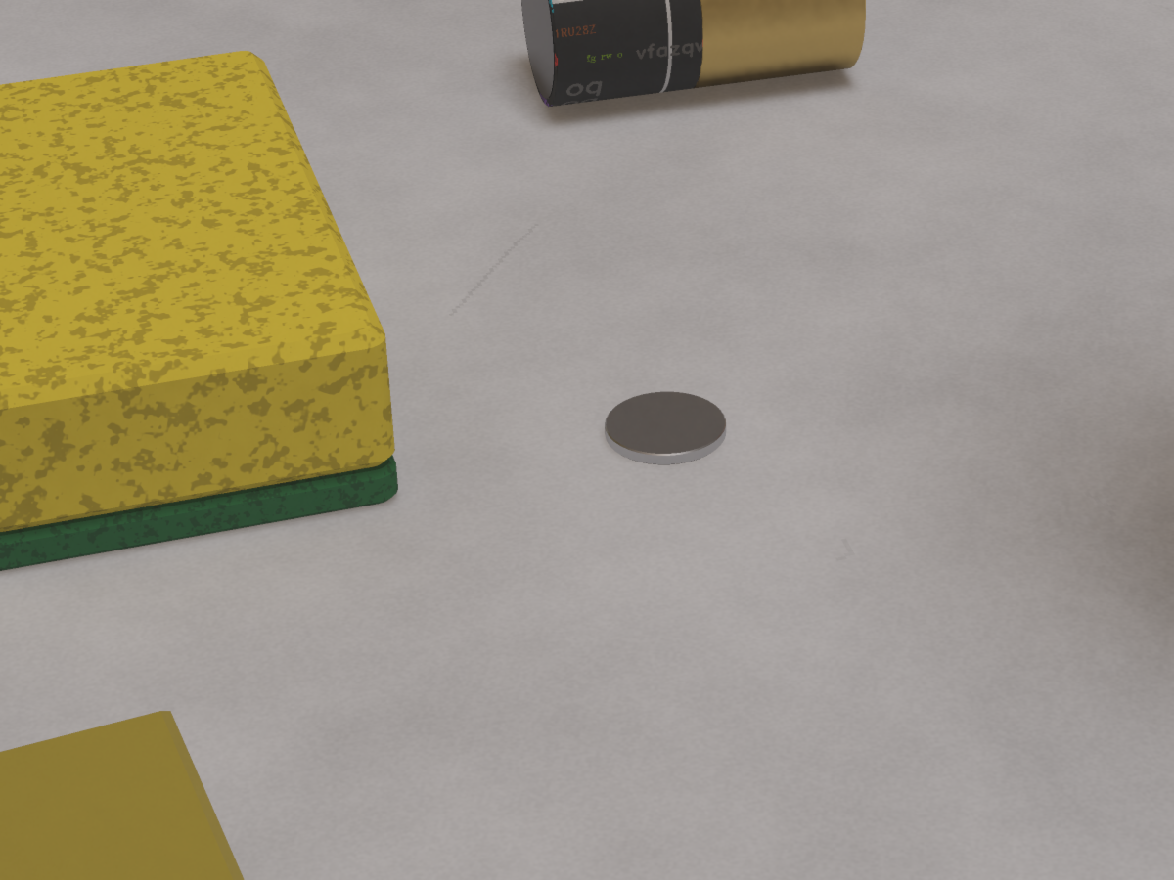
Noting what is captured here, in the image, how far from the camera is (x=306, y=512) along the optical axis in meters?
0.40

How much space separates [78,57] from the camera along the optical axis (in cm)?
55.3

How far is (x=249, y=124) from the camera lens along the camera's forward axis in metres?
0.45

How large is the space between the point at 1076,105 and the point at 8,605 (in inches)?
9.32

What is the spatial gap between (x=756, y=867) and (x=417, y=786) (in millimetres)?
46

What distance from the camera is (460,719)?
0.36 m

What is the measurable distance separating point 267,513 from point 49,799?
0.308ft

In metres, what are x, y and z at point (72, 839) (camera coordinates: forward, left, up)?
(0.307, 0.058, -0.045)

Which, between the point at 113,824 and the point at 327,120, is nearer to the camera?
the point at 113,824

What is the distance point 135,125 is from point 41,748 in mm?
160

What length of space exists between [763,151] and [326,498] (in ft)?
0.46

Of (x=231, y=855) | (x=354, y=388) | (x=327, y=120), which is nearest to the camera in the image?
(x=231, y=855)

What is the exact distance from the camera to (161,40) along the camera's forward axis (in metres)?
0.56

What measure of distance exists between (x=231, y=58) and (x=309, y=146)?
0.130 ft

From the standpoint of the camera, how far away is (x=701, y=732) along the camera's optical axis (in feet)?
1.17

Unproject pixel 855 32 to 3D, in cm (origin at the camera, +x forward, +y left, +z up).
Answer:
(51.8, -5.1, 7.8)

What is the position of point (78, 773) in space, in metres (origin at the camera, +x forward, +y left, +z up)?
(0.318, 0.060, -0.039)

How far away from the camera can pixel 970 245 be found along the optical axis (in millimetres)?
471

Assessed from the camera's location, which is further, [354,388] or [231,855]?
[354,388]

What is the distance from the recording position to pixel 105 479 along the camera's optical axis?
391 millimetres

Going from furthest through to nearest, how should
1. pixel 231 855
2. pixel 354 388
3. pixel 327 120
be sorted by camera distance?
pixel 327 120, pixel 354 388, pixel 231 855

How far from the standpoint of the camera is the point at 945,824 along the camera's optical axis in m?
0.34

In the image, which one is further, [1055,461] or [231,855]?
[1055,461]
